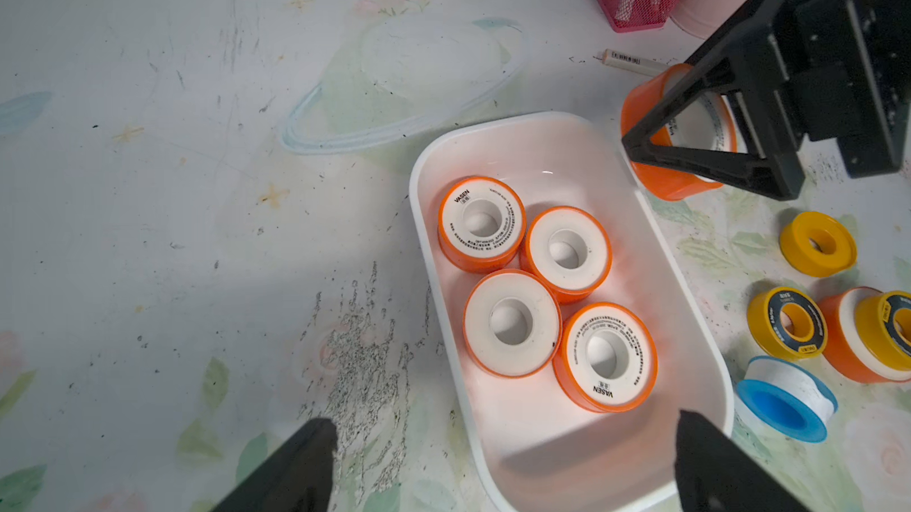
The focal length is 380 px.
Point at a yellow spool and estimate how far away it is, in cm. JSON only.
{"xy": [819, 249], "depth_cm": 35.4}
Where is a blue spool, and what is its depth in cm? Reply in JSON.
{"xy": [774, 405], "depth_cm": 27.2}
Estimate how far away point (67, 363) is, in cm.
25.2
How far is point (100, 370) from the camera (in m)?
0.253
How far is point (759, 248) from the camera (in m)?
0.353
